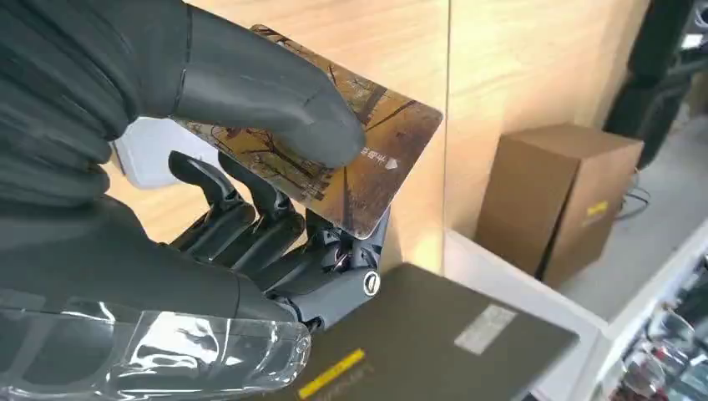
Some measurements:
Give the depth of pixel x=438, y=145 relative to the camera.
Approx. 46.4 cm.
